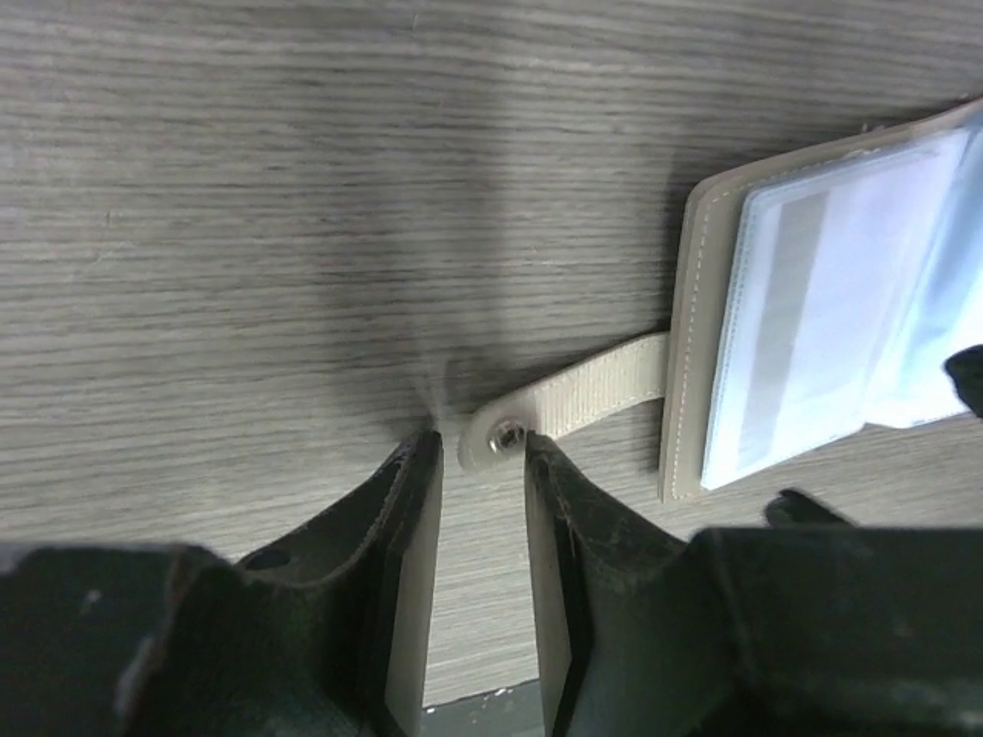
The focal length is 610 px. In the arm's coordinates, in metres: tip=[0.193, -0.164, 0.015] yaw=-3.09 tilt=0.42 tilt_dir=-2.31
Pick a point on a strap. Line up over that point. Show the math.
Strap: at (622, 376)
Going straight down, the gripper lands at: (477, 441)
Gap right in the picture ≈ 0.040 m
Gap up in the picture ≈ 0.010 m
Picture right, in the arm's axes = (cos(yaw), sin(yaw)) = (cos(-3.09), sin(-3.09)) = (-0.999, -0.052)
Picture up, in the arm's axes = (-sin(yaw), cos(yaw)) = (0.052, -0.999)
Move = gap right * picture right + gap up * picture up = 0.040 * (-0.999, -0.052) + 0.010 * (0.052, -0.999) = (-0.039, -0.012) m
Target = tip + move = (0.193, -0.164) + (-0.039, -0.012) = (0.154, -0.176) m
Distance to move = sqrt((-0.039)^2 + (-0.012)^2) = 0.041 m
Lined up already (within 0.02 m)? 0.041 >= 0.02, so no
